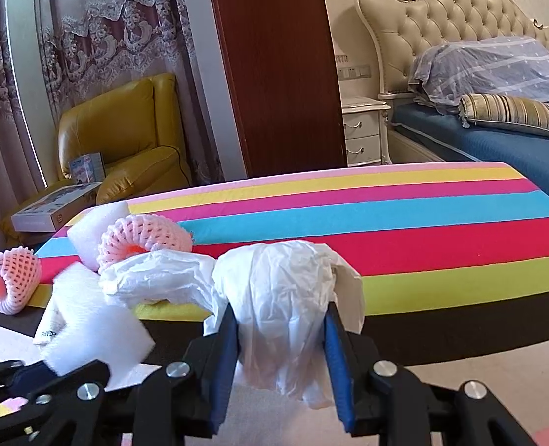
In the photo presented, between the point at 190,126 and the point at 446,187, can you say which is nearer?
the point at 446,187

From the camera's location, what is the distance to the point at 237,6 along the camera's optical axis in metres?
0.59

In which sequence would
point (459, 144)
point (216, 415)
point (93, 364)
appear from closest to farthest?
point (216, 415), point (93, 364), point (459, 144)

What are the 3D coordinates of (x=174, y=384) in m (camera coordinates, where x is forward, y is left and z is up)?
(0.069, 0.027, -0.042)

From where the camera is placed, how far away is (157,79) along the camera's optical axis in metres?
1.46

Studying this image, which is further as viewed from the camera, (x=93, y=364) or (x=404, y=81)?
(x=404, y=81)

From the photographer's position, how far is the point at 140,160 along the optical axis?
1.14 metres

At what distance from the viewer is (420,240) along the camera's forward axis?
0.25 m

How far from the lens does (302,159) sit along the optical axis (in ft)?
2.55

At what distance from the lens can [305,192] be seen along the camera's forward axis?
38.6cm

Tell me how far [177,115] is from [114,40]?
0.73 metres

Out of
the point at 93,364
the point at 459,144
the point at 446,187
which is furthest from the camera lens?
the point at 459,144

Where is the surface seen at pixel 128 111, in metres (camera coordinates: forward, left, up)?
(1.404, 0.770, 0.596)

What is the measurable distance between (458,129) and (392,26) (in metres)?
0.90

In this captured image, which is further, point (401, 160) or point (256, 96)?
point (401, 160)

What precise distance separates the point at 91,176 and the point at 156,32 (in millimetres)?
930

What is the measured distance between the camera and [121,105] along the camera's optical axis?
1.40 meters

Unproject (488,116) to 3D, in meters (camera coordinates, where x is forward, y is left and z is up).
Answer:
(0.953, -0.860, 0.445)

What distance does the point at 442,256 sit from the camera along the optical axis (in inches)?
9.03

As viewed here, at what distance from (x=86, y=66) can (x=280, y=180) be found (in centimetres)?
190.6

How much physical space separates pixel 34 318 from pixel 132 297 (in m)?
0.24

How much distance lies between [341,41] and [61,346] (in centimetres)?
196.7

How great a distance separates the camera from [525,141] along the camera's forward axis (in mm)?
826
